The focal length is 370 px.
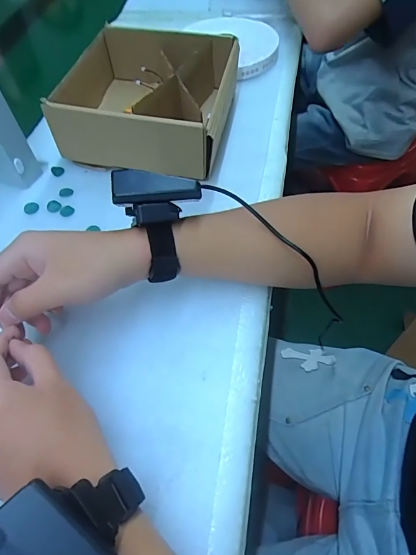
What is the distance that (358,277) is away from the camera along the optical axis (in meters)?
0.358

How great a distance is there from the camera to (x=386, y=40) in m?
0.610

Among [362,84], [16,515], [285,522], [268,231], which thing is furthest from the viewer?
[362,84]

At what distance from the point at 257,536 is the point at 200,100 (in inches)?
26.47

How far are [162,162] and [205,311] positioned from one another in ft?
0.643

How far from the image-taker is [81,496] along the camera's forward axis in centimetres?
19.9

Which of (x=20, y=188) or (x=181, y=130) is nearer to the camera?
(x=181, y=130)

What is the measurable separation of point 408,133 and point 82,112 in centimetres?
73.1

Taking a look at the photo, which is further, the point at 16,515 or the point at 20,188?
the point at 20,188

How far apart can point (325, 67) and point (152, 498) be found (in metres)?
0.897

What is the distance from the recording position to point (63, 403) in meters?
0.243

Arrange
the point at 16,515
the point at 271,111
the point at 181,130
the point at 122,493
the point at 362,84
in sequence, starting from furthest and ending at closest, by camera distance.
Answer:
the point at 362,84 → the point at 271,111 → the point at 181,130 → the point at 122,493 → the point at 16,515

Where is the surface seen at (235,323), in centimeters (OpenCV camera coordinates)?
(2.5, 4.2, 34.0)

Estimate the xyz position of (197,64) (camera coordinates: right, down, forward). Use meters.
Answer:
(-0.013, -0.275, 0.478)

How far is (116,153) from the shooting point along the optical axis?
43.3 centimetres

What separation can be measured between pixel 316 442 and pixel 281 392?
0.079m

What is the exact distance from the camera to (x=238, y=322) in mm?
341

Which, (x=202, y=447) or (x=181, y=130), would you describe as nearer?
(x=202, y=447)

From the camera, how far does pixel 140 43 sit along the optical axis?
1.633 ft

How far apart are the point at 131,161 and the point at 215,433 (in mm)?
316

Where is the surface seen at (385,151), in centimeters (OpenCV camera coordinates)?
(40.2, -28.6, 83.8)

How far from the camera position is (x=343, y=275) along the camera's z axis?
0.360m

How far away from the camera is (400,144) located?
0.835 m
